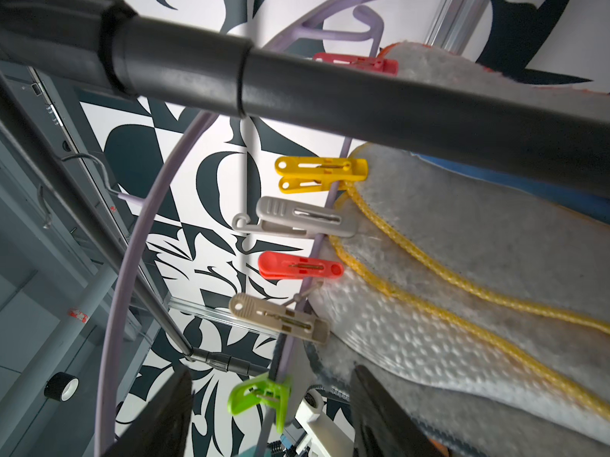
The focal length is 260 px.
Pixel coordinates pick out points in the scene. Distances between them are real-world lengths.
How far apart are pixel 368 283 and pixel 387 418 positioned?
0.260 feet

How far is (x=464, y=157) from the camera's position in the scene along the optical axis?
101 mm

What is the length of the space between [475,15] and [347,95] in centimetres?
30.8

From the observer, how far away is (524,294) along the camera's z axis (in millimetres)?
149

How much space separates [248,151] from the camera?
0.437m

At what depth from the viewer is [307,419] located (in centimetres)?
26.2

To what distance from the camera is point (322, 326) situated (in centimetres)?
14.2

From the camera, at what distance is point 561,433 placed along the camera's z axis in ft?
0.453

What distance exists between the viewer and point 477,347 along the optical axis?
0.138 m

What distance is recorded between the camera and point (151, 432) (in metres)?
0.057

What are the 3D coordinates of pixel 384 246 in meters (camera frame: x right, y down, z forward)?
(0.045, 0.010, 0.154)

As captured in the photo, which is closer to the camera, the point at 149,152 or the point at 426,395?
the point at 426,395

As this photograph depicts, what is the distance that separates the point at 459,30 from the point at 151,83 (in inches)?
13.56

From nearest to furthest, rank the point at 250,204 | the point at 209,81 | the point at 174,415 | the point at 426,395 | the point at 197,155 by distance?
the point at 174,415, the point at 209,81, the point at 426,395, the point at 197,155, the point at 250,204

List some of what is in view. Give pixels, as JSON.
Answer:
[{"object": "green peg", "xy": [259, 396]}]

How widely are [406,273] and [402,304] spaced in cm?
1.6

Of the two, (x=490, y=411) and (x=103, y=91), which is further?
(x=490, y=411)

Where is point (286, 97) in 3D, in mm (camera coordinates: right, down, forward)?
(-7, -44, 91)
